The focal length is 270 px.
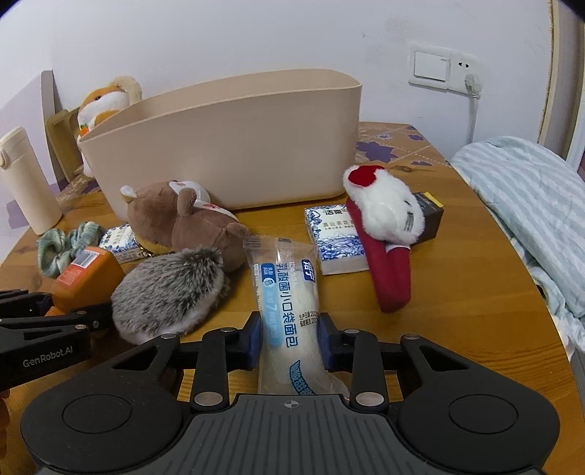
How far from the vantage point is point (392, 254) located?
17.9 centimetres

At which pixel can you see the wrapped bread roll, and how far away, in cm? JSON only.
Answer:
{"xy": [289, 314], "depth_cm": 13.3}

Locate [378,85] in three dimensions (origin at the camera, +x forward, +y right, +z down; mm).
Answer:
(427, 169, -326)

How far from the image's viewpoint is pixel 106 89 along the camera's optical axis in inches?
12.80

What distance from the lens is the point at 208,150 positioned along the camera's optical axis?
0.21m

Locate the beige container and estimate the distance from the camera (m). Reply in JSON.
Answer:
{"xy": [234, 146], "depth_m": 0.214}

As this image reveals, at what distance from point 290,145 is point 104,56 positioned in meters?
0.54

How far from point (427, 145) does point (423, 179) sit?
0.441ft

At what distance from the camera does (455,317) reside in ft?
0.56

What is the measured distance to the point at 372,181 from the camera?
0.19 metres

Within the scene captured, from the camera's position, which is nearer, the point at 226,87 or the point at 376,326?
the point at 376,326

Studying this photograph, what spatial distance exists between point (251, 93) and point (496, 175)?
1.242 feet

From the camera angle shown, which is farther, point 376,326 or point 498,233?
point 498,233

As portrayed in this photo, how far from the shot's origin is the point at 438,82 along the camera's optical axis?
1.304ft

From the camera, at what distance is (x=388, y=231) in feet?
0.57

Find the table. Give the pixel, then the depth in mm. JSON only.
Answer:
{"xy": [457, 292], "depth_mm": 185}

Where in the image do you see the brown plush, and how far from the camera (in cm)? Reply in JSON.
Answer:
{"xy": [182, 223], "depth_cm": 18.7}

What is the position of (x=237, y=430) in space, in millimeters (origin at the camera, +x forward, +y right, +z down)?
(47, -11, 36)

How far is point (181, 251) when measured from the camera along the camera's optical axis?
0.582ft

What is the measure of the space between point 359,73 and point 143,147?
415mm

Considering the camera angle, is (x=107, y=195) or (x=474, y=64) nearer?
(x=107, y=195)
